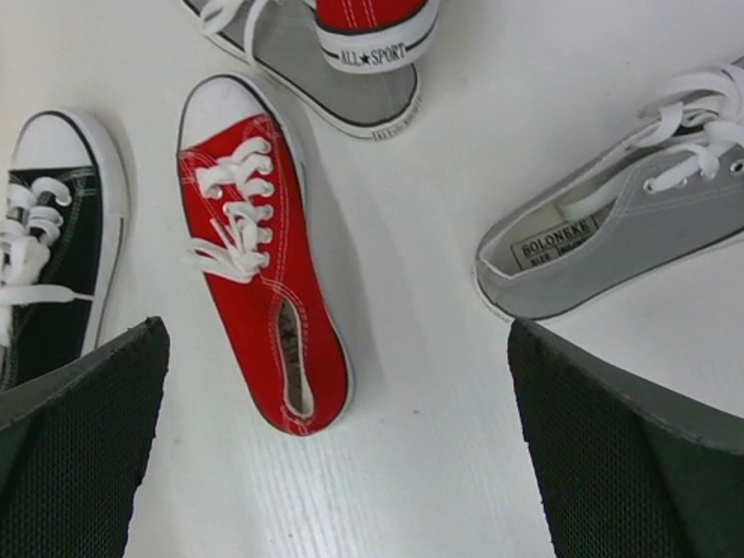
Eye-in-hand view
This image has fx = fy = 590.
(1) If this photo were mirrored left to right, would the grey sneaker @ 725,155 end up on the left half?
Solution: yes
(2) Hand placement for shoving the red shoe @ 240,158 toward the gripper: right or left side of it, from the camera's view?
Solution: left
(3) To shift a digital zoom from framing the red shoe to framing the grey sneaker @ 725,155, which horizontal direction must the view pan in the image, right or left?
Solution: right
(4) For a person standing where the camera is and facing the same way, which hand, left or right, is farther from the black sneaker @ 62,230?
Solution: right
